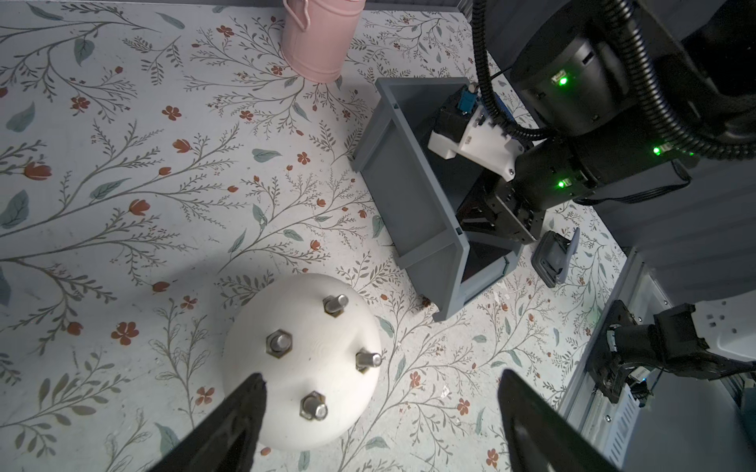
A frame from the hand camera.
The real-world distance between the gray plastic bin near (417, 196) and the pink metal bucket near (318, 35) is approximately 238 millimeters.
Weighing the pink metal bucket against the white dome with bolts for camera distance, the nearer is the white dome with bolts.
